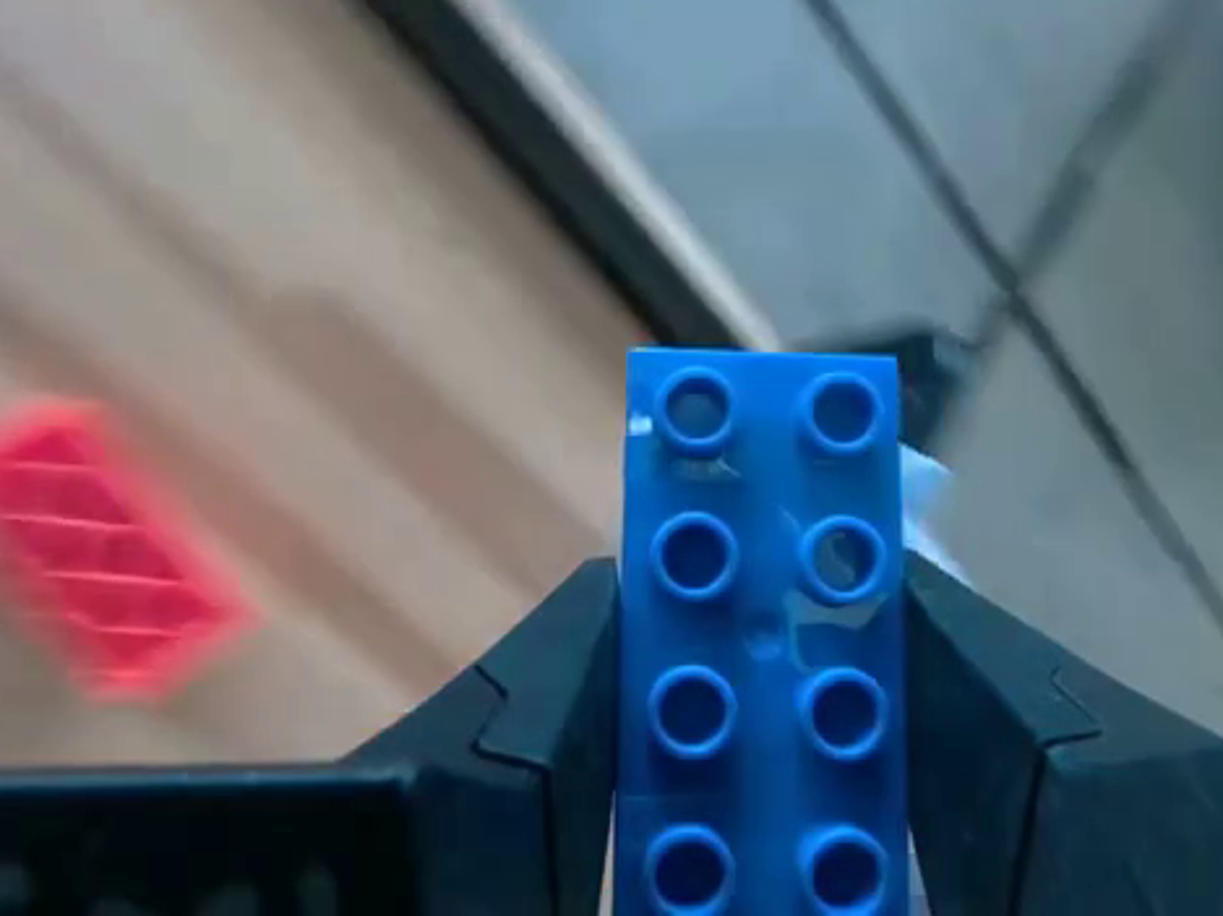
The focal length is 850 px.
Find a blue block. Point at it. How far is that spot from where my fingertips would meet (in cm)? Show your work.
Where the fingertips would meet: at (742, 595), depth ≈ 10.9 cm
Blue block: at (762, 614), depth ≈ 8.7 cm
Forward = object depth - fingertip depth = 8.7 - 10.9 = -2.2 cm
Right of the fingertips ≈ 0.0 cm
Down from the fingertips ≈ -0.2 cm
Total distance = sqrt(forward^2 + right^2 + down^2) = sqrt((-2.2)^2 + 0.0^2 + (-0.2)^2) = 2.2 cm
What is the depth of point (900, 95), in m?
1.755
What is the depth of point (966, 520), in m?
1.684
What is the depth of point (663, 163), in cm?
136.5
